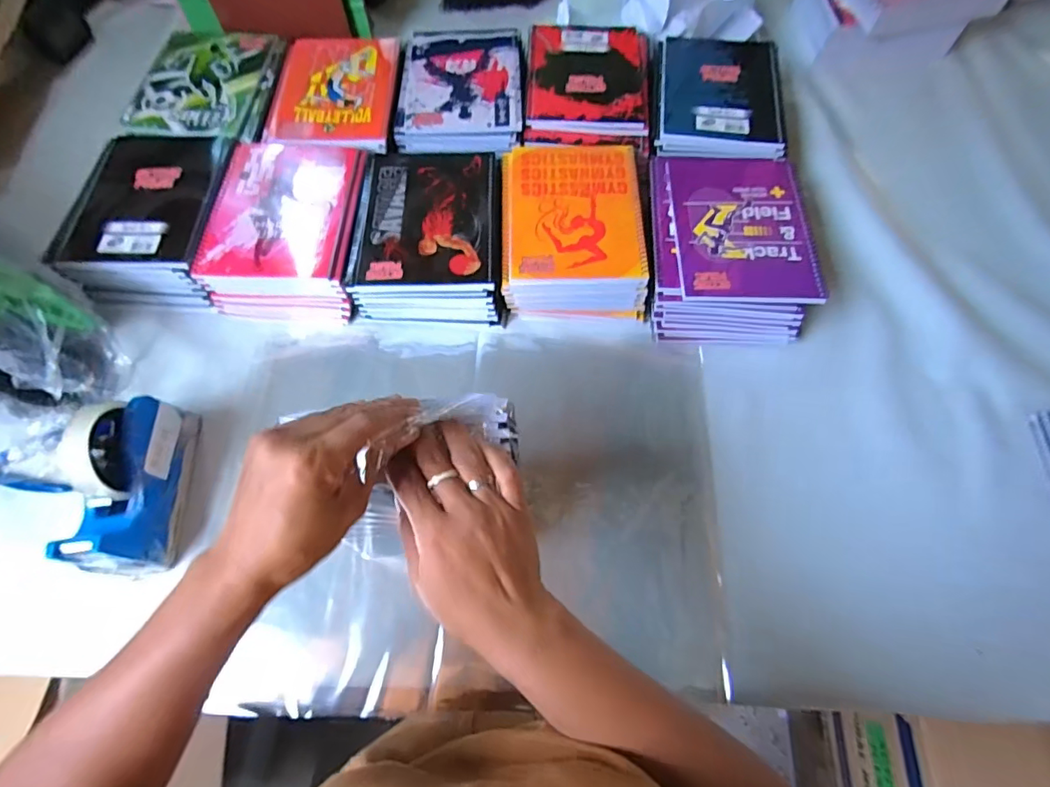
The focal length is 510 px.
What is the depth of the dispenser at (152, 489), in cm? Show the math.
Edges: (159, 400), (103, 572)
Physical span ≈ 16.9 cm
Apparent span = √((159 - 103)² + (572 - 400)²) = 181 px
Depth = focal length × physical span / apparent span = 510 × 16.9 / 181 = 47.6 cm
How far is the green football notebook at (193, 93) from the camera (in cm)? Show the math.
Edges: (124, 129), (285, 42)
Physical span ≈ 24.3 cm
Apparent span = √((285 - 124)² + (129 - 42)²) = 183 px
Depth = focal length × physical span / apparent span = 510 × 24.3 / 183 = 67.7 cm
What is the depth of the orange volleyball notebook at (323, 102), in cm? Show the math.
Edges: (274, 96), (394, 96)
Physical span ≈ 15.9 cm
Apparent span = 394 - 274 = 120 px
Depth = focal length × physical span / apparent span = 510 × 15.9 / 120 = 67.6 cm
